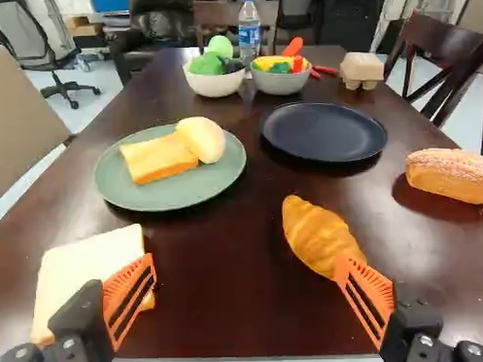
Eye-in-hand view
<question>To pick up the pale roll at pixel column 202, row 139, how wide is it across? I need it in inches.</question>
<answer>Somewhere near 2.5 inches.</answer>
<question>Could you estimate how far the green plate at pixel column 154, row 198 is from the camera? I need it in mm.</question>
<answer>About 355 millimeters.</answer>
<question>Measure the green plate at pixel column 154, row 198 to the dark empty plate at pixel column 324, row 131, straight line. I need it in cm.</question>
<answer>Roughly 37.3 centimeters.</answer>
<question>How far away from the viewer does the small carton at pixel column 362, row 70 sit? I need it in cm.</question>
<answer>Roughly 63.4 centimeters.</answer>
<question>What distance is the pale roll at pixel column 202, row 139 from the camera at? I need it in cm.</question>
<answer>Roughly 38.9 centimeters from the viewpoint.</answer>
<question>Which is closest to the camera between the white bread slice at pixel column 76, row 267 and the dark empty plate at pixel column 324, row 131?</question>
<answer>It looks like the white bread slice is nearer.</answer>
